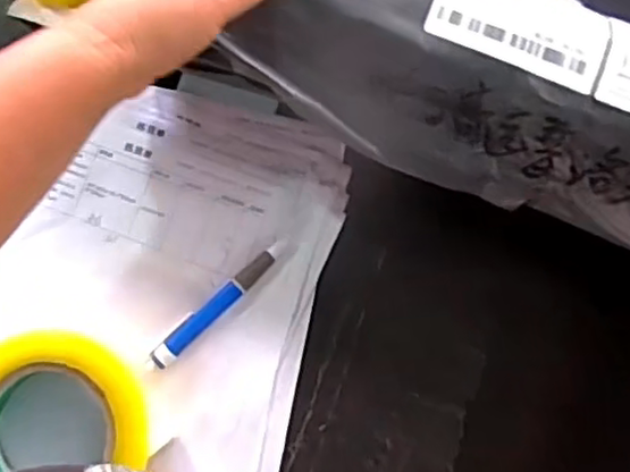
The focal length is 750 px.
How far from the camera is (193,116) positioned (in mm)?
516

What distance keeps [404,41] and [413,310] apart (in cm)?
18.4

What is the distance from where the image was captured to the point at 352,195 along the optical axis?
0.527 m

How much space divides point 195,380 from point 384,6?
0.263 meters

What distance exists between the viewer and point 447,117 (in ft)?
1.516

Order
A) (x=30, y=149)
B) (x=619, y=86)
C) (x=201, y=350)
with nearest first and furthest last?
(x=30, y=149), (x=619, y=86), (x=201, y=350)

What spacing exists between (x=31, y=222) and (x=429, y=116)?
10.36 inches

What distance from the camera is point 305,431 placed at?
50.7 cm

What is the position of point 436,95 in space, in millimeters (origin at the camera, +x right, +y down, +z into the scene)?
(69, -84, 454)

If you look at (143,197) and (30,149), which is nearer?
(30,149)

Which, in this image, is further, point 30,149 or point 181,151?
point 181,151

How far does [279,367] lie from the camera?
0.506m

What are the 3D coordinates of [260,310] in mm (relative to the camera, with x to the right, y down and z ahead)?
(-38, 48, 505)

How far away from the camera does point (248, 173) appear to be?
1.674 feet

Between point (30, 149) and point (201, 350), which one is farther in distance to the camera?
point (201, 350)

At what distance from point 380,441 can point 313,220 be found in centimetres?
14.8

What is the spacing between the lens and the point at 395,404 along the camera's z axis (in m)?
0.520

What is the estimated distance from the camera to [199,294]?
0.499m

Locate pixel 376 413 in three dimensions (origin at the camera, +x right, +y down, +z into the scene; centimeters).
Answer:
(3.6, 11.3, 51.7)

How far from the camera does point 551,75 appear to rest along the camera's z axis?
1.463ft

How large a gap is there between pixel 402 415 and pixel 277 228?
145 mm

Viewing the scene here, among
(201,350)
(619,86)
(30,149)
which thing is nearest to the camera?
(30,149)

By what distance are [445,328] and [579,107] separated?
0.546ft
